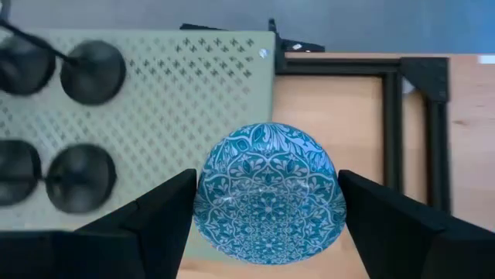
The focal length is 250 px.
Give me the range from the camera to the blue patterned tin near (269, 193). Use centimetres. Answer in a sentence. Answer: From where the picture was taken, the blue patterned tin is about 9 cm away.
